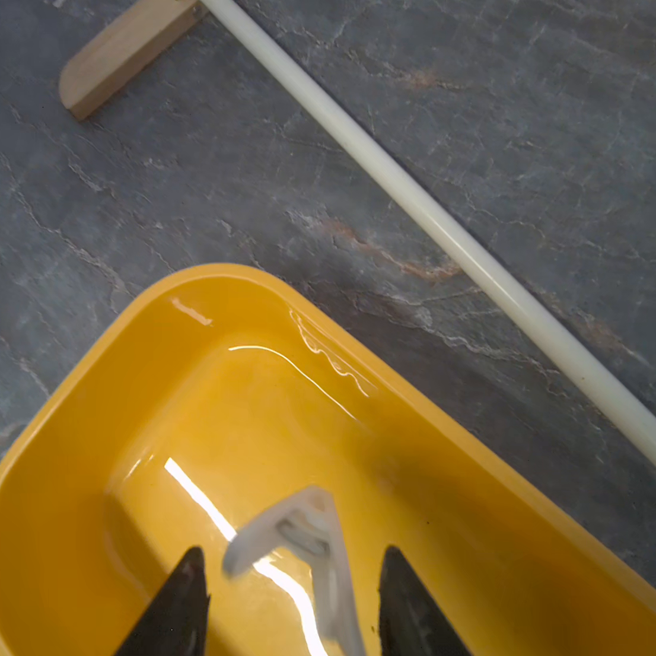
The gripper needs to line up with the yellow tray at (98, 432); what side-to-side move does that take? Reply in plain English.
Answer: From here, 92 millimetres to the left.
Distance from the jaw tips to the yellow tray at (98, 432) along the approach axis? Reply in plain English.
Answer: I'd say 90 millimetres.
Is the separation between the blurred white peg at (308, 555) and the tool tip below 200 millimetres? Return a boolean.
Answer: True
